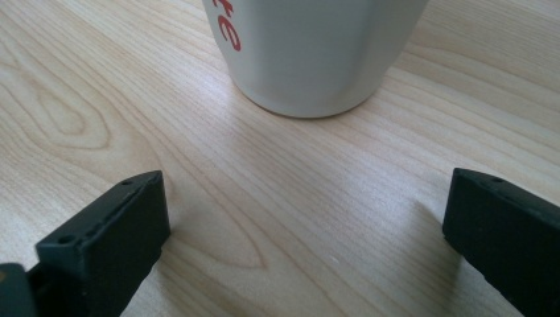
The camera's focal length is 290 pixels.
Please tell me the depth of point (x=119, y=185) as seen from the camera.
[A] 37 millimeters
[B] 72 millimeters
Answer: B
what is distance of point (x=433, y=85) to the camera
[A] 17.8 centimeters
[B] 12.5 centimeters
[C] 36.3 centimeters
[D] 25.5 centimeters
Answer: B
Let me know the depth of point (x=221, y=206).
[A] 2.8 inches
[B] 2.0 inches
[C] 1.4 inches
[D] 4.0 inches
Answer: D
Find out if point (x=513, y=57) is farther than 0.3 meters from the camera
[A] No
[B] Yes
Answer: A
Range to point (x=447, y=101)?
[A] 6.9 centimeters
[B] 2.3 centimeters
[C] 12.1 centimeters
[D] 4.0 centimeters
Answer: C
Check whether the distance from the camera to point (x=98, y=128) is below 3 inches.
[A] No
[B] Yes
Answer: A
